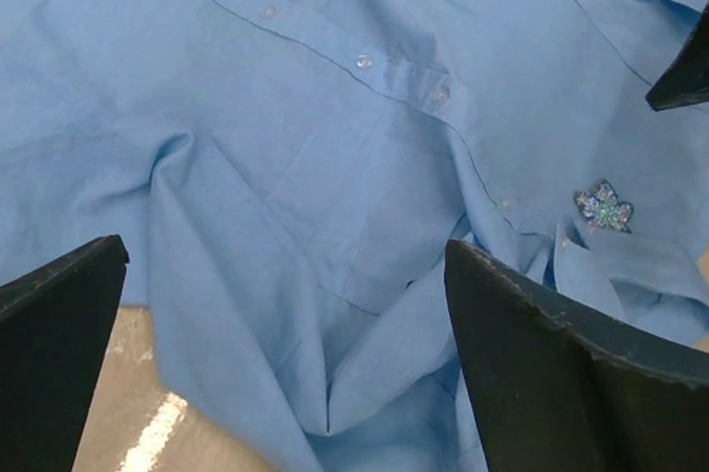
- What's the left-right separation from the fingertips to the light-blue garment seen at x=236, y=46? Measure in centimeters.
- left: 4.7 cm
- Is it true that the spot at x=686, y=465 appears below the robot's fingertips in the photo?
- yes
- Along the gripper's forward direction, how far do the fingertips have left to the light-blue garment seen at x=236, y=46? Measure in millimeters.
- 258 mm
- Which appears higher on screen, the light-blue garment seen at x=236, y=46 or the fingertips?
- the light-blue garment seen at x=236, y=46
